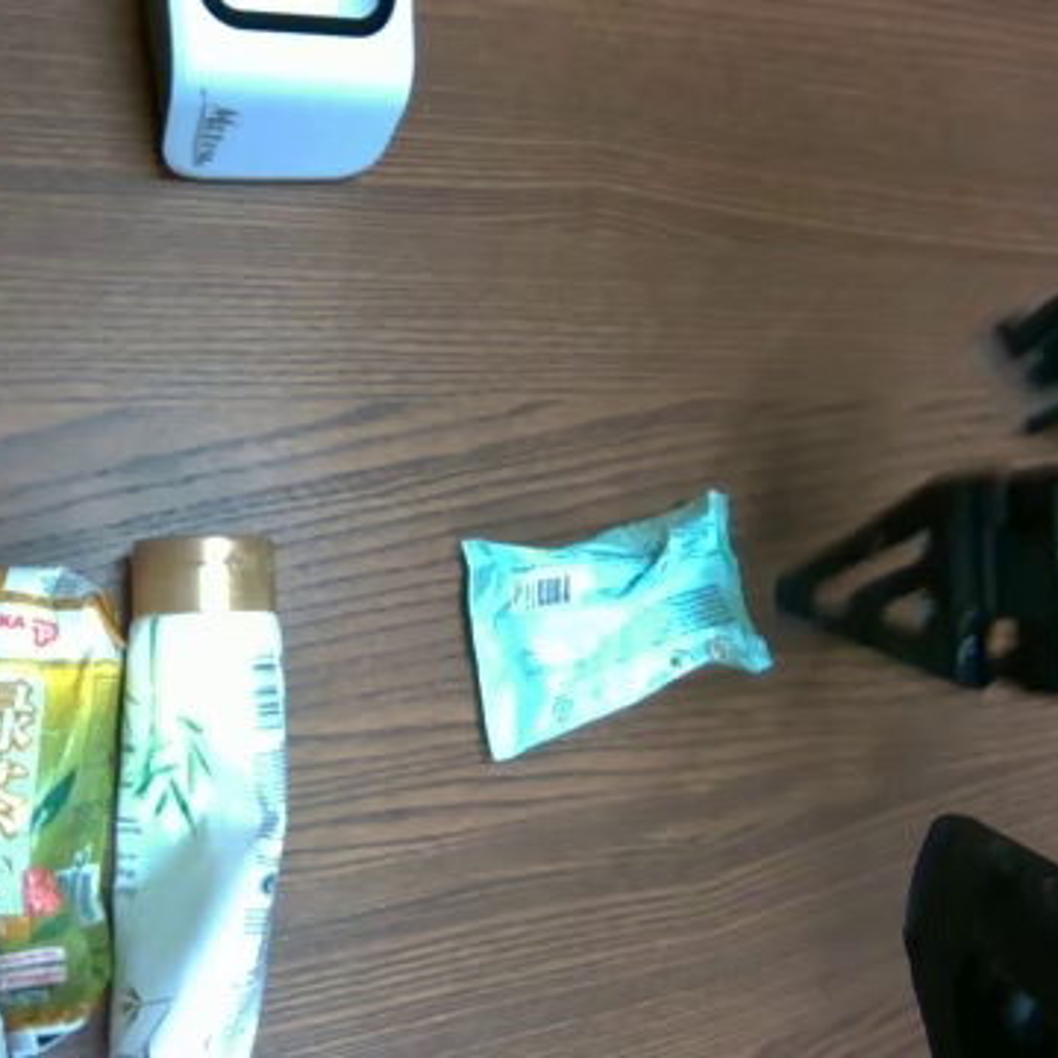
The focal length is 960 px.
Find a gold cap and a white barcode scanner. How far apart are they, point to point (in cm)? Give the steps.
Gold cap: pixel (198, 574), depth: about 30.4 cm
White barcode scanner: pixel (283, 72), depth: about 32.8 cm
Gap in the image plane: about 17.4 cm
Depth gap = 32.8 - 30.4 = 2.4 cm
Straight-line distance = sqrt(gap in the image plane^2 + depth gap^2) = sqrt(17.4^2 + 2.4^2) = 17.6 cm
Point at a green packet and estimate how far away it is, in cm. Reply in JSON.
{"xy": [609, 612], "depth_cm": 40.1}
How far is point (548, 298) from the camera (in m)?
0.425
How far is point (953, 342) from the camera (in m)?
0.517
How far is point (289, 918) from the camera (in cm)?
34.2
